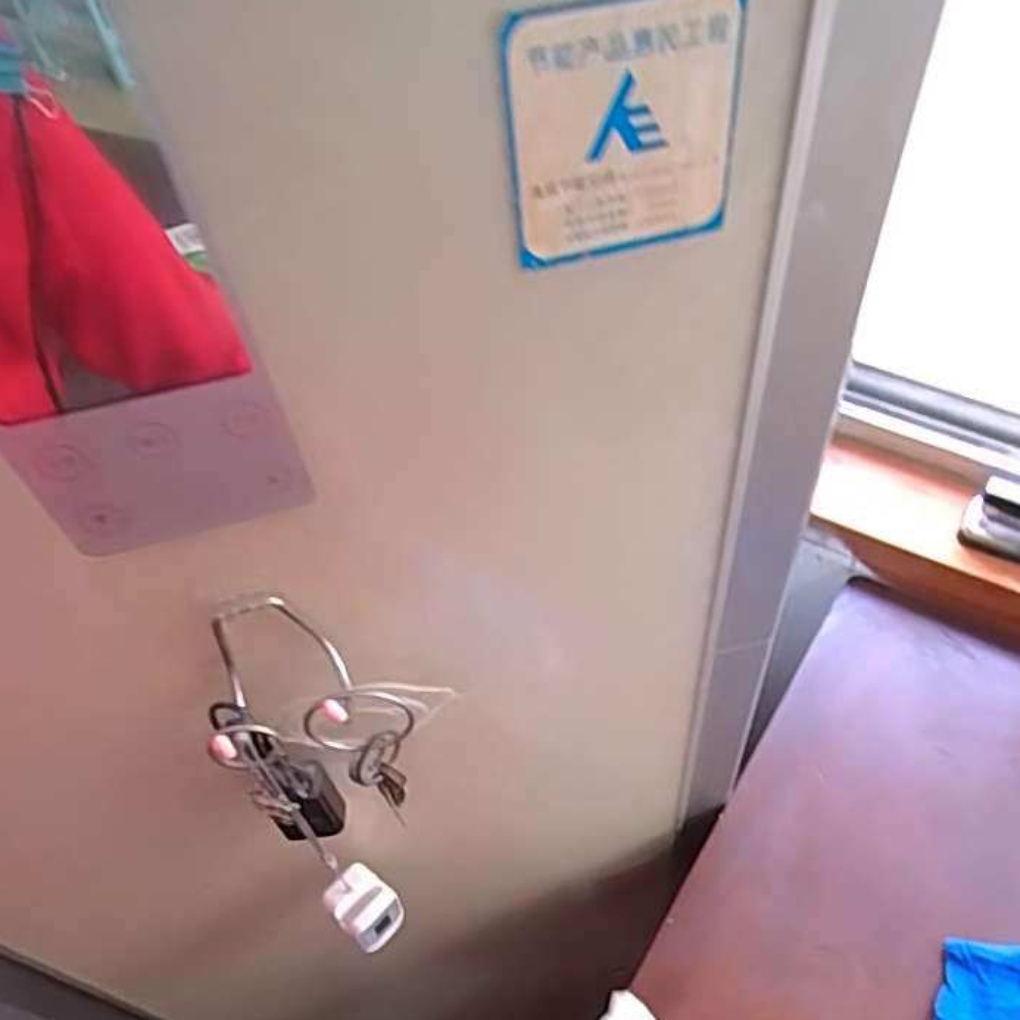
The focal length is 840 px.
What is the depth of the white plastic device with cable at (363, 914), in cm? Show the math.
Endpoints: (335, 877), (394, 936)
Actual size: about 4.9 cm
Size in the image = sqrt((394 - 335)^2 + (936 - 877)^2) = 83 px
Distance from the camera = focal length * actual size / size in the image = 840 * 4.9 / 83 = 49.6 cm
